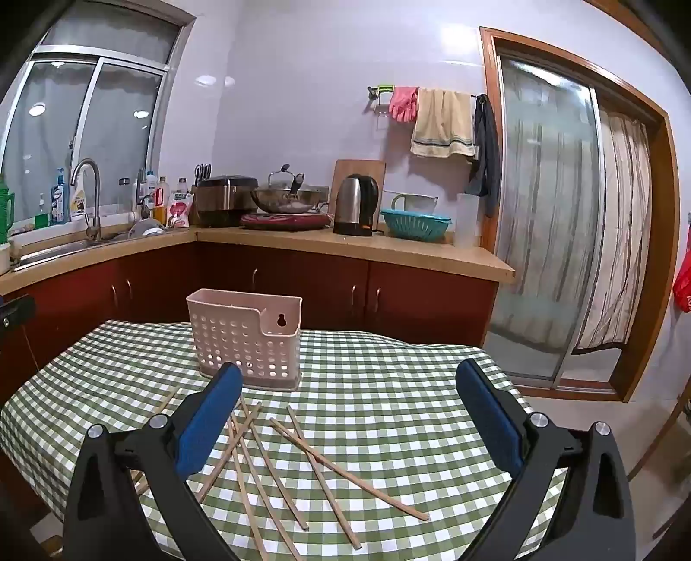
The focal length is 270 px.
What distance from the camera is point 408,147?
44.21 inches

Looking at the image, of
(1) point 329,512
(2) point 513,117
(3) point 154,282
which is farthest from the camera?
(2) point 513,117

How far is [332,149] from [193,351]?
1182mm

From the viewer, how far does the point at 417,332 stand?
0.763 metres

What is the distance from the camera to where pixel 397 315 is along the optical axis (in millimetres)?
770

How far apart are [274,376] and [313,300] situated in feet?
1.511

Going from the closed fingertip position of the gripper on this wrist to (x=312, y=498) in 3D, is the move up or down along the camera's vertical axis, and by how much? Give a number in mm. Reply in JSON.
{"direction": "down", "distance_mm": 192}

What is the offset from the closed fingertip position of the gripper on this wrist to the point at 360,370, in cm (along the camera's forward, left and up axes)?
(36.0, -2.5, -11.3)

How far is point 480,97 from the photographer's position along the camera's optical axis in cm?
86.2

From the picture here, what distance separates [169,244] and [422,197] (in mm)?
1001

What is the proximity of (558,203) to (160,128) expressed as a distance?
241.0 centimetres

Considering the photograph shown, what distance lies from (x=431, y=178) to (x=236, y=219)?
0.927 metres

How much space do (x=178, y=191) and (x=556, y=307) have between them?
2.250m

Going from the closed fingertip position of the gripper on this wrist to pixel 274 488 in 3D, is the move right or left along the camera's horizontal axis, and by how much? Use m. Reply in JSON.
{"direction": "left", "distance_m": 0.083}

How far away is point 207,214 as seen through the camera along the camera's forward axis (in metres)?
1.039

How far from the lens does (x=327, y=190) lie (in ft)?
4.266

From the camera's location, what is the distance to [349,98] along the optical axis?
1131mm

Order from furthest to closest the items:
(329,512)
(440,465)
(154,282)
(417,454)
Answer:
(154,282) → (417,454) → (440,465) → (329,512)

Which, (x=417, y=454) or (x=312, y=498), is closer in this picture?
(x=312, y=498)

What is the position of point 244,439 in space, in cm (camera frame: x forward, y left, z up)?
(29.7, 13.8, -19.8)

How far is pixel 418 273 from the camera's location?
716 mm

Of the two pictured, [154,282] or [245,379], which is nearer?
[245,379]

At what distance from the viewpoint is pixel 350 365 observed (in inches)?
19.72

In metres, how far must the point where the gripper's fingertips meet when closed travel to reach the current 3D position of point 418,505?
0.235

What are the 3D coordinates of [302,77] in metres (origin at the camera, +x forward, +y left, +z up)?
(1.162, 0.264, 1.256)

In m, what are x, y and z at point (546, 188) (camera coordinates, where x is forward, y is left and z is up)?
(1.137, -1.162, 0.603)

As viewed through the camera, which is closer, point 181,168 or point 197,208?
point 197,208
